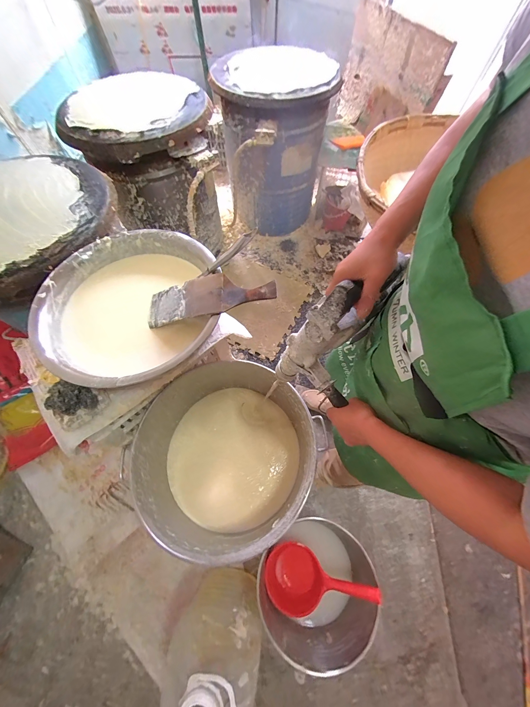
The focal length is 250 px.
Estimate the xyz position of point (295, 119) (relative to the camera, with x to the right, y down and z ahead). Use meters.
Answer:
(0.147, -1.127, 1.214)

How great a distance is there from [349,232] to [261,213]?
2.220 feet

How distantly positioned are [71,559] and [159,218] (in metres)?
1.591

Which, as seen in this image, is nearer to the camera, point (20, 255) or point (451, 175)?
point (451, 175)

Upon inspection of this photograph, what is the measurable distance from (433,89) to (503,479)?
1.537 m

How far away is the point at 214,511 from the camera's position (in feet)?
2.851

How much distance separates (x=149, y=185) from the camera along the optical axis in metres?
1.157

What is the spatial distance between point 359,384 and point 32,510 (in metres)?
1.509

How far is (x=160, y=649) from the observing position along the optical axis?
0.936m

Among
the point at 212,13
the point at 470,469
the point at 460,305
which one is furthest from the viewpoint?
the point at 212,13

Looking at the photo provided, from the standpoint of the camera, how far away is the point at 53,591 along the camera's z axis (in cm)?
102.0

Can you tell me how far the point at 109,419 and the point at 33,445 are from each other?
84.2cm

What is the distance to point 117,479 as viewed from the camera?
1.148 metres

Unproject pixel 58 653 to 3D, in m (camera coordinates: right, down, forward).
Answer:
(-0.765, 1.110, 0.933)

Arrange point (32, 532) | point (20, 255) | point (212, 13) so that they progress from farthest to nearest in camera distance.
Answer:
1. point (212, 13)
2. point (32, 532)
3. point (20, 255)

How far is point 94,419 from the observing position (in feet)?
2.106

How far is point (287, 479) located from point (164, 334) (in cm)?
65.7

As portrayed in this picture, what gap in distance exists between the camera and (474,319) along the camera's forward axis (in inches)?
6.60

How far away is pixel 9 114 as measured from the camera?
4.267 ft

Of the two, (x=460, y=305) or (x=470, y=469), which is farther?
(x=470, y=469)

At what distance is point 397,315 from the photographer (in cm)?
37.0

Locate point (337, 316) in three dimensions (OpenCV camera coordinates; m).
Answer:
(0.114, -0.058, 0.395)

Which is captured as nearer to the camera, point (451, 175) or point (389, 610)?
point (451, 175)
